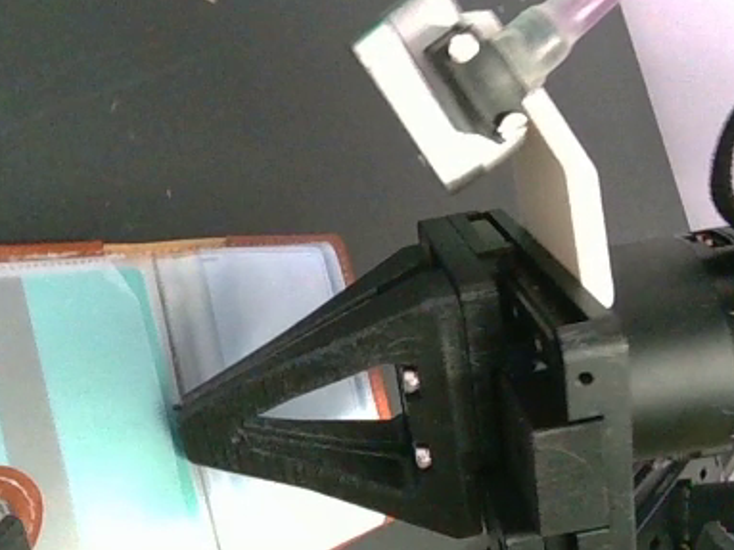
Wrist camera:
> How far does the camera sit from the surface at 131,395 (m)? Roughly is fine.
0.19 metres.
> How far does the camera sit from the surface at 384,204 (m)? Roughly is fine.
0.31 metres.
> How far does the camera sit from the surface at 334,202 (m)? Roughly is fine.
0.29 metres.
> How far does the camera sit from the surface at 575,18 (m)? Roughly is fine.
0.15 metres.
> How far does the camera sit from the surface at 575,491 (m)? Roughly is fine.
0.15 metres.
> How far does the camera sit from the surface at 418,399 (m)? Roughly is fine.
0.17 metres.
